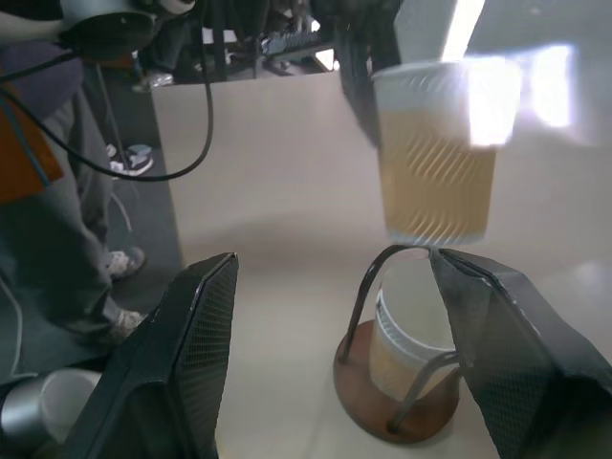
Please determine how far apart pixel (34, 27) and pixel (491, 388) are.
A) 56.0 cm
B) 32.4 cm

B

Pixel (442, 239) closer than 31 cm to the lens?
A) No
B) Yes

B

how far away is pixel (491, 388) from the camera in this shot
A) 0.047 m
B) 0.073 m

B

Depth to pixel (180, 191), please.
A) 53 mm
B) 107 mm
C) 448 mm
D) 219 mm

C

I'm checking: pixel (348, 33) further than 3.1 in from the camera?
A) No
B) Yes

B

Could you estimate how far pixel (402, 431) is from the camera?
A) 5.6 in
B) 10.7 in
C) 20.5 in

B

